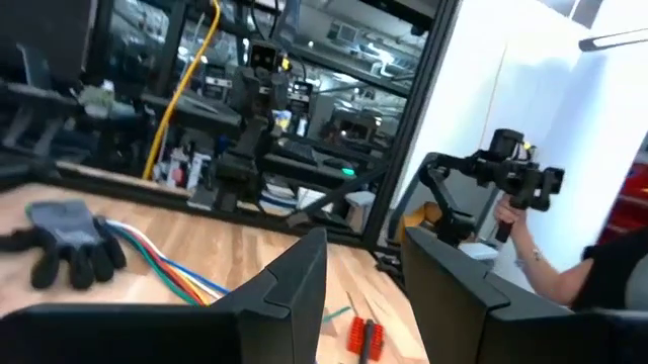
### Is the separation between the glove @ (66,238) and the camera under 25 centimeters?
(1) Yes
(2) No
(2)

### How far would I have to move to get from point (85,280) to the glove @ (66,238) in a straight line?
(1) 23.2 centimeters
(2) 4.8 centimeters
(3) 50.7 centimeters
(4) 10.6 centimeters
(4)

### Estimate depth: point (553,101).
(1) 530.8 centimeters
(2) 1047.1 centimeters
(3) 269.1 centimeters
(3)

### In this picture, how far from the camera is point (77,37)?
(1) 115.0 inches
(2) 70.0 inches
(1)

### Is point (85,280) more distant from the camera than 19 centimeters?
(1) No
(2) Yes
(2)

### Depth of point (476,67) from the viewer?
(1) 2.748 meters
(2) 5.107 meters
(1)

